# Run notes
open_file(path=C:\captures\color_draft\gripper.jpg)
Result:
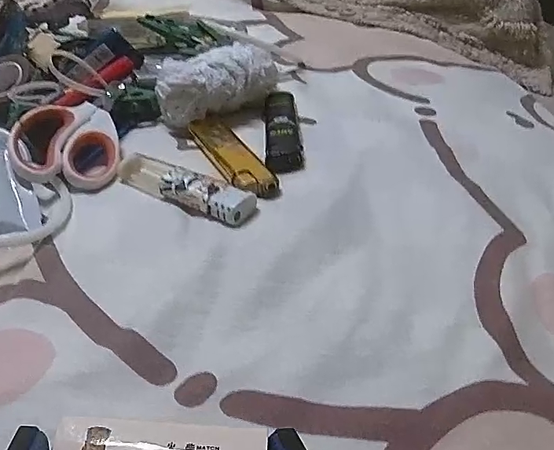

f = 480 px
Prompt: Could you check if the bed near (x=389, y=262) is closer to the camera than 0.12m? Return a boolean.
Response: false

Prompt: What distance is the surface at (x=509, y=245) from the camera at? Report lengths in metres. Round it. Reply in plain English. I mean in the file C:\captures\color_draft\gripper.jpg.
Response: Estimated at 0.20m.

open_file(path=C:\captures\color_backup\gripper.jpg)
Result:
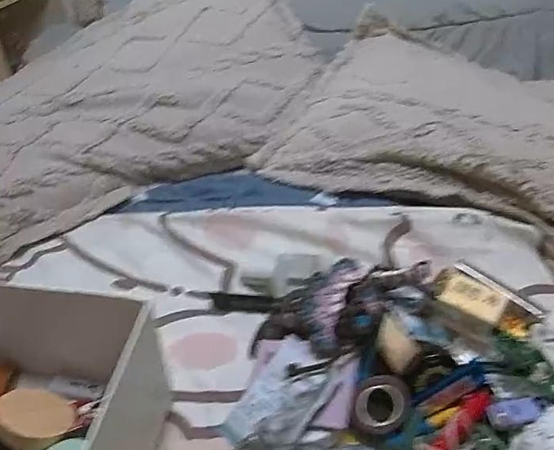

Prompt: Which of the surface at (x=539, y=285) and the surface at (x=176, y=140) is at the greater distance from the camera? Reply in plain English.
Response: My answer is the surface at (x=176, y=140).

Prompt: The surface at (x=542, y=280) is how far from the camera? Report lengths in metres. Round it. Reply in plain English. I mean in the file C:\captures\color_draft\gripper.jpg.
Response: It's about 0.19m away.

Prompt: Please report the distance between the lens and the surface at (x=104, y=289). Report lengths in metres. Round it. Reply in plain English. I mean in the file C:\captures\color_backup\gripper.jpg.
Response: It's roughly 0.49m from the lens.

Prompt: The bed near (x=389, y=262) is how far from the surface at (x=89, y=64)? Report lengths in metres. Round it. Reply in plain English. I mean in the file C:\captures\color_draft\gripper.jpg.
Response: About 0.24m.

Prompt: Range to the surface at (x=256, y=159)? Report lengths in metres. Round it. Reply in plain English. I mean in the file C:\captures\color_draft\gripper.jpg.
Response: 0.24m, roughly.

